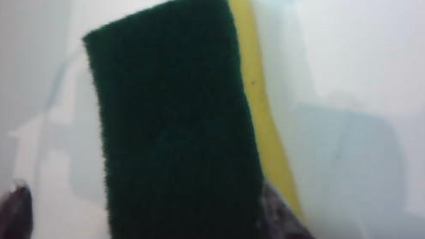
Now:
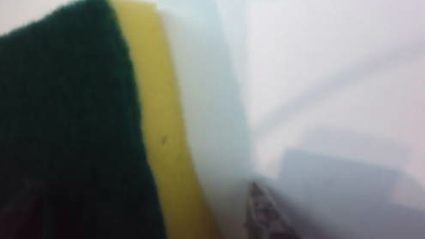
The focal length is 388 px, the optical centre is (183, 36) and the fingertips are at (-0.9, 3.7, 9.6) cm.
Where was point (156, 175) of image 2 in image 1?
[249, 102]
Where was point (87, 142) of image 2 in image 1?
[203, 76]
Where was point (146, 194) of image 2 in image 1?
[243, 111]
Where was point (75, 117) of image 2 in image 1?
[195, 61]
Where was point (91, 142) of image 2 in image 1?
[206, 76]
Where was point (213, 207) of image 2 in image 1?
[282, 138]
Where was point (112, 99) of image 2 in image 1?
[222, 49]
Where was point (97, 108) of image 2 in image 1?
[211, 56]
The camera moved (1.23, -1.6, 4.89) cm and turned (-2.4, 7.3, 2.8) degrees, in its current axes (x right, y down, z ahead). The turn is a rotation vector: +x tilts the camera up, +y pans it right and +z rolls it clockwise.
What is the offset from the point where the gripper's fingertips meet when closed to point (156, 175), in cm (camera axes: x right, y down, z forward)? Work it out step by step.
In image 1: (249, 102)
Lens distortion: small
Without the rotation = (249, 102) rotated by (2.4, -7.3, -2.8) degrees = (201, 83)
Parallax in y = 83 - 175 = -92 px
Pixels from centre = 83 - 36 = 47 px
Depth = (focal length · move down - pixels from centre · move ahead) / parallax = (388 · (-1.6) - 47 · 4.89) / (-92) = (-620.8 - 229.83) / (-92) = -850.63 / (-92) = 9.2 cm
Right of the camera = (x - centre x) · depth / focal length = (156 - 183) · 9.2 / 388 = -0.6 cm
Down from the camera = (y - centre y) · depth / focal length = (175 - 36) · 9.2 / 388 = 3.3 cm
From the fingertips = (right, down, depth) - fingertips = (-0.6, 3.3, 9.2) - (-0.9, 3.7, 9.6) = (0.3, -0.4, -0.4) cm
Between the fingers? yes
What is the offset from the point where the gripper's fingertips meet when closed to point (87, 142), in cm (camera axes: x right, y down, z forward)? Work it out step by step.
In image 1: (203, 76)
Lens distortion: small
Without the rotation = (203, 76) rotated by (2.4, -7.3, -2.8) degrees = (155, 60)
Parallax in y = 60 - 142 = -82 px
Pixels from centre = 60 - 36 = 24 px
Depth = (focal length · move down - pixels from centre · move ahead) / parallax = (388 · (-1.6) - 24 · 4.89) / (-82) = (-620.8 - 117.36) / (-82) = -738.16 / (-82) = 9.0 cm
Right of the camera = (x - centre x) · depth / focal length = (87 - 183) · 9.0 / 388 = -2.2 cm
Down from the camera = (y - centre y) · depth / focal length = (142 - 36) · 9.0 / 388 = 2.5 cm
From the fingertips = (right, down, depth) - fingertips = (-2.2, 2.5, 9.0) - (-0.9, 3.7, 9.6) = (-1.3, -1.2, -0.6) cm
Between the fingers? maybe
